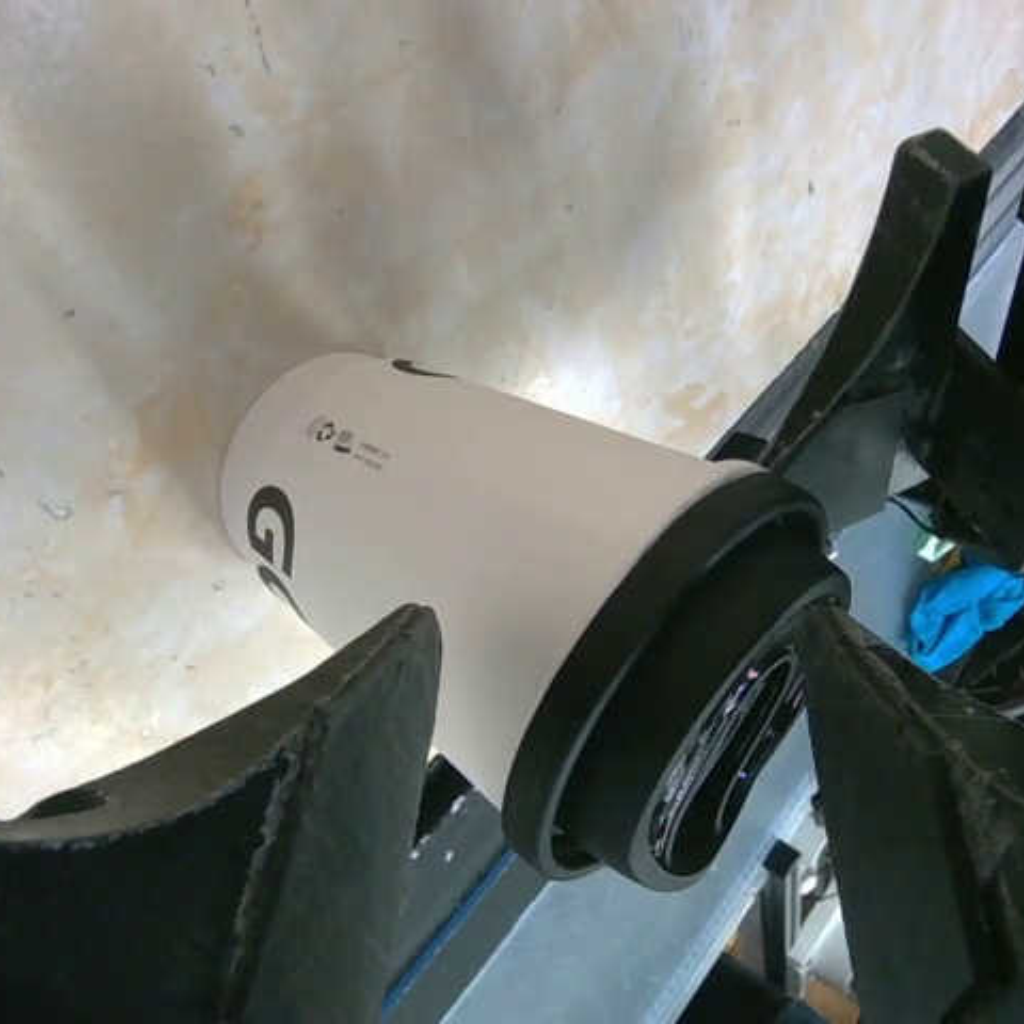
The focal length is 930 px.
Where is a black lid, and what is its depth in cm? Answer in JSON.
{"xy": [668, 705], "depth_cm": 14.7}
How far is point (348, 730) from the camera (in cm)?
10.3
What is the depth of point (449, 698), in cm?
16.0
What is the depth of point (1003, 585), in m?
0.914
